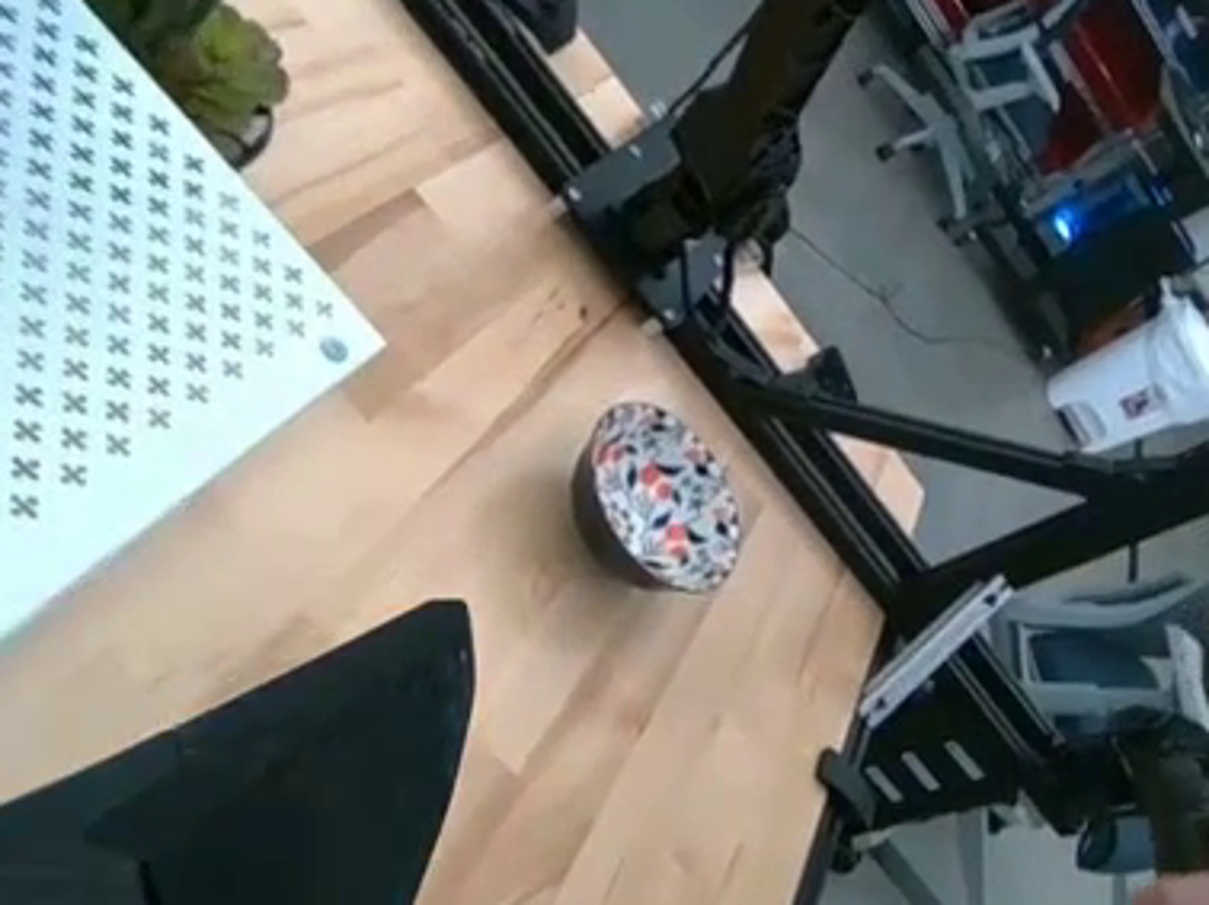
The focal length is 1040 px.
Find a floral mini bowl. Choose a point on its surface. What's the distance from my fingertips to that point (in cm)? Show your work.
Where the fingertips would meet: pixel (853, 655), depth ≈ 11.0 cm
Floral mini bowl: pixel (654, 494), depth ≈ 66.8 cm
Forward = object depth - fingertip depth = 66.8 - 11.0 = 55.8 cm
Right of the fingertips ≈ -7.6 cm
Down from the fingertips ≈ -0.6 cm
Straight-line distance = √(forward² + right² + down²) = √(55.8² + (-7.6)² + (-0.6)²) = 56.3 cm
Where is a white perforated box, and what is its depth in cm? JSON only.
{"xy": [39, 321], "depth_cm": 29.9}
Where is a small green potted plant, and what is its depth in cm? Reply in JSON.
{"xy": [206, 49], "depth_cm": 46.3}
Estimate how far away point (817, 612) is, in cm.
79.3
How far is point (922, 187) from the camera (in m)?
4.175
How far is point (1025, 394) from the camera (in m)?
4.143
